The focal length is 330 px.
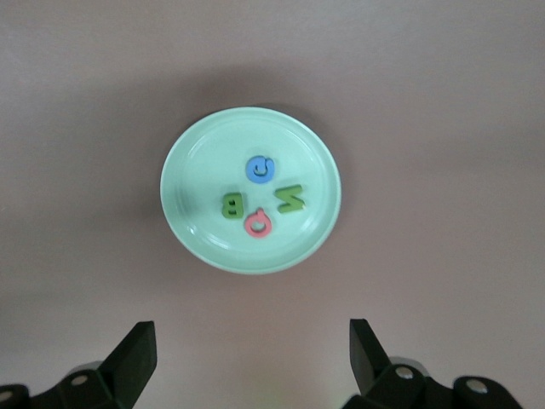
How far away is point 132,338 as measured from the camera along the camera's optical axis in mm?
131

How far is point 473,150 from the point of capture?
370 mm

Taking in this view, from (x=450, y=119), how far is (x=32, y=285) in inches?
22.39

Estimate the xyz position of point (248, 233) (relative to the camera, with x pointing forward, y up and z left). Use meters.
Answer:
(0.405, -0.033, 0.032)

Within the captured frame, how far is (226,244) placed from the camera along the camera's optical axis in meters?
0.408

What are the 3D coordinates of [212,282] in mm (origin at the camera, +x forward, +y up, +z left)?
(446, -104, 84)

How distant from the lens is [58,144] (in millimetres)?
366

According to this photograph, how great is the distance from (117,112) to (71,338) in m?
0.355

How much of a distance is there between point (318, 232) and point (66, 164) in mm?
303

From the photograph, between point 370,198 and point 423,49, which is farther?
point 370,198

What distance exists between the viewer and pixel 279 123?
0.348m

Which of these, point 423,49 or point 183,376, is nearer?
point 423,49

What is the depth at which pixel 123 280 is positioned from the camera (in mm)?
445

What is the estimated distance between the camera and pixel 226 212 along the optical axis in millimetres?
391

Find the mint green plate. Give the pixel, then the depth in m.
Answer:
(205, 163), 0.371 m

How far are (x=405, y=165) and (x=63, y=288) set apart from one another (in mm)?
476

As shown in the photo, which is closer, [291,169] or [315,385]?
[291,169]

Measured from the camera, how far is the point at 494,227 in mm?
411
